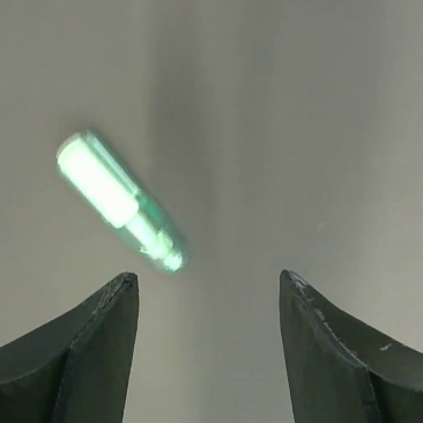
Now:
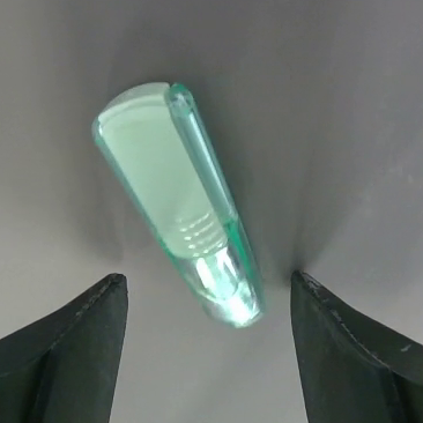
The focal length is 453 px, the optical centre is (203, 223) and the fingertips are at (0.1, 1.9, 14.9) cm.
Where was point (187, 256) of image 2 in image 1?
[121, 223]
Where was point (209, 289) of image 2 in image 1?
[144, 244]
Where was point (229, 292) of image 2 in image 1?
[153, 243]
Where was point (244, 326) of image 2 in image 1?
[179, 270]
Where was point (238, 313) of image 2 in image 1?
[168, 260]
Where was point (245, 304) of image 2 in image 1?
[172, 252]
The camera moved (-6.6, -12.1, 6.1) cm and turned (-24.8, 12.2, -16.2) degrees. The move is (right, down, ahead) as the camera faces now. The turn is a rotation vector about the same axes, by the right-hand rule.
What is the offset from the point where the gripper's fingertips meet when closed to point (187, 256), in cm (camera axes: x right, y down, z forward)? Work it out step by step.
In image 1: (121, 223)
Lens distortion: small
With the camera's turn undone = (121, 223) rotated by (24.8, -12.2, 16.2) degrees = (34, -36)
Parallax in y = -36 − 256 = -292 px
Pixels from centre = -36 − 223 = -259 px
Depth = (focal length × move down − pixels from centre × move ahead) / parallax = (453 × (-12.1) − (-259) × 6.1) / (-292) = (-5481.3 − (-1579.9)) / (-292) = -3901.4 / (-292) = 13.4 cm
Right of the camera = (x − centre x) × depth / focal length = (187 − 203) × 13.4 / 453 = -0.5 cm
Down from the camera = (y − centre y) × depth / focal length = (256 − 223) × 13.4 / 453 = 1.0 cm
Offset = (right, down, depth) − fingertips = (-0.5, 1.0, 13.4) − (0.1, 1.9, 14.9) = (-0.6, -0.9, -1.5) cm
Would closing now pinch that exact spot? maybe
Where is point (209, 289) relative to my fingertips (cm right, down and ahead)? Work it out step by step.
In image 1: (144, 244)
Lens distortion: small
With the camera's turn undone = (144, 244) rotated by (24.8, -12.2, 16.2) degrees = (58, 0)
Parallax in y = 0 − 289 = -289 px
Pixels from centre = 0 − 223 = -223 px
Depth = (focal length × move down − pixels from centre × move ahead) / parallax = (453 × (-12.1) − (-223) × 6.1) / (-289) = (-5481.3 − (-1360.3)) / (-289) = -4121 / (-289) = 14.3 cm
Right of the camera = (x − centre x) × depth / focal length = (209 − 203) × 14.3 / 453 = 0.2 cm
Down from the camera = (y − centre y) × depth / focal length = (289 − 223) × 14.3 / 453 = 2.1 cm
Offset = (right, down, depth) − fingertips = (0.2, 2.1, 14.3) − (0.1, 1.9, 14.9) = (0.1, 0.2, -0.6) cm
Would closing now pinch that exact spot? yes
